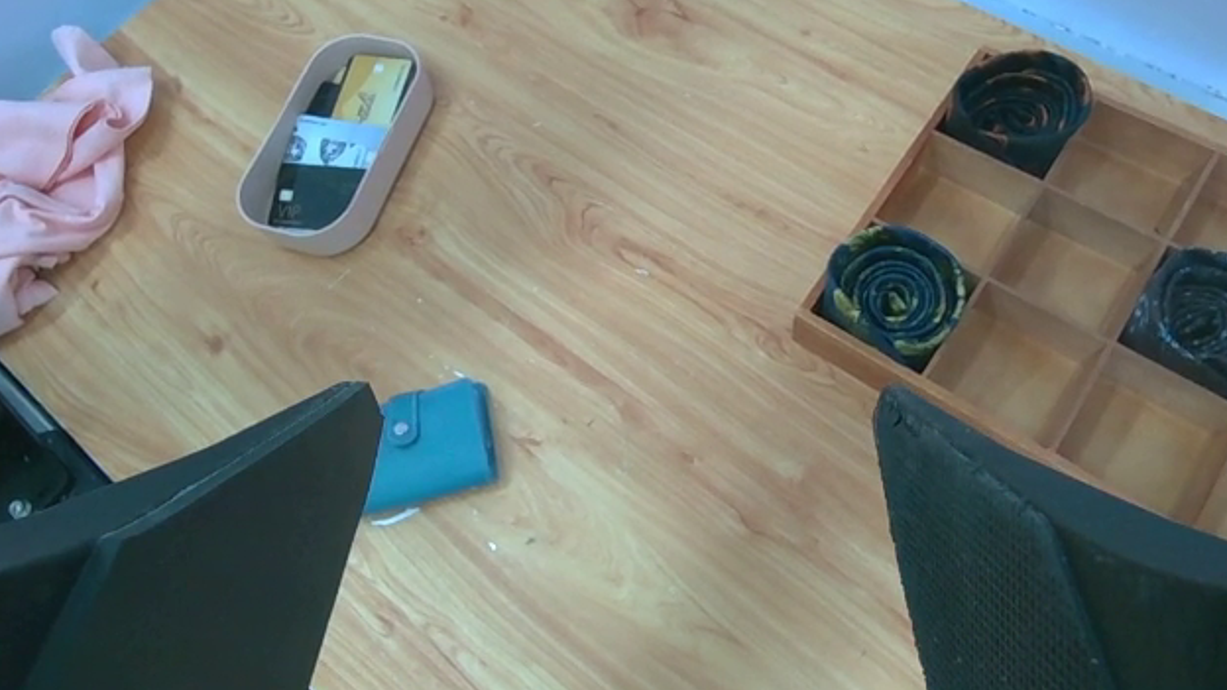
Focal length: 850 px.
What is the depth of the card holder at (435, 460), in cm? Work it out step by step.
Real size ≈ 7.5 cm
Edges: (414, 391), (436, 499)
Size in pixels = √((436 − 414)² + (499 − 391)²) = 110 px
Depth = focal length × real size ÷ size in pixels = 850 × 7.5 ÷ 110 = 58.0 cm
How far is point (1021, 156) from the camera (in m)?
0.575
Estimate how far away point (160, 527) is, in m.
0.085
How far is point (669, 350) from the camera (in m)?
0.601
